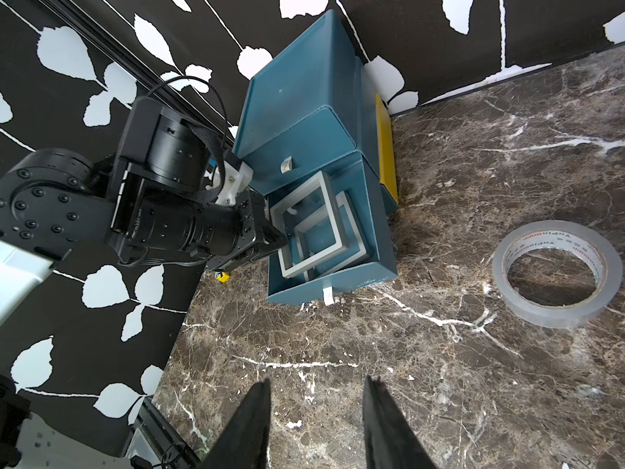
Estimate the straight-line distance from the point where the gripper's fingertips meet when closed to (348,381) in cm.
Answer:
33.4

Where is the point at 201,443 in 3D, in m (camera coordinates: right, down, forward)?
(-0.221, 0.386, 0.512)

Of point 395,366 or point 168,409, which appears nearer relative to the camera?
point 395,366

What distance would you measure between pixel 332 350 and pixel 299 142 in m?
0.302

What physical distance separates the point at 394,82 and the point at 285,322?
1.607 ft

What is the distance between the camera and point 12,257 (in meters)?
0.176

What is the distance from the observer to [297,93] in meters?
0.359

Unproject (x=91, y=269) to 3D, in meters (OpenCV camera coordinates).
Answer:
(-0.527, 0.078, 0.627)

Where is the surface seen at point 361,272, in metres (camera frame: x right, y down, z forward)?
(0.060, 0.044, 0.320)

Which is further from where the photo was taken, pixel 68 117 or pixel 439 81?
pixel 68 117

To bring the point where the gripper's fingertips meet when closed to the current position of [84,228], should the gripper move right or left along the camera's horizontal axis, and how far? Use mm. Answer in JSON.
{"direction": "left", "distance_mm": 170}

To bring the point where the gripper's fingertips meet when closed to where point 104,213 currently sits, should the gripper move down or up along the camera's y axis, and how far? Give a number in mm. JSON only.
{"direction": "up", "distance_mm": 67}

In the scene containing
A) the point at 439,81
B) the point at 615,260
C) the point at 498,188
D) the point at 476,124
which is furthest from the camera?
the point at 439,81

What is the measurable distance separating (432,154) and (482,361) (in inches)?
12.24

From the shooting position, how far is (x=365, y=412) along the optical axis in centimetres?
8.7

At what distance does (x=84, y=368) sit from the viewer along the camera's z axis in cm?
61.3

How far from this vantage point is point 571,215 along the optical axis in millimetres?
308

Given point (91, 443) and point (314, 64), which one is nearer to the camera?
point (314, 64)

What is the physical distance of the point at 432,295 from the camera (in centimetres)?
36.5

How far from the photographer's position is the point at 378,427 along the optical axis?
0.229 feet

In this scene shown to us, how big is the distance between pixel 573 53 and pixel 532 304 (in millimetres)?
383

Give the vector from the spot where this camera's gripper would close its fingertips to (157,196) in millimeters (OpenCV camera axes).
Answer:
(-135, -84, 135)

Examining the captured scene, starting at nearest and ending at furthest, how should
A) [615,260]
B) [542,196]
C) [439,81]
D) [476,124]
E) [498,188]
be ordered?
[615,260] < [542,196] < [498,188] < [476,124] < [439,81]

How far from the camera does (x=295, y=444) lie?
39.5cm

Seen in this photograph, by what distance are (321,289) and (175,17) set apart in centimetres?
59.2

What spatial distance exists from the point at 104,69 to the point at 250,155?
559 millimetres

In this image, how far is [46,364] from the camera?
567 millimetres
